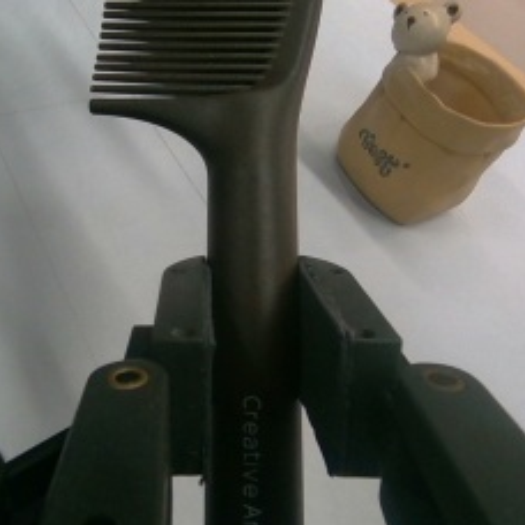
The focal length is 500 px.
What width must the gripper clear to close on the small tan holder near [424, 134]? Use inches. My estimate is 3.9 inches.
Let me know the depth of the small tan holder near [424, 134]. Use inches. Depth: 10.1 inches.
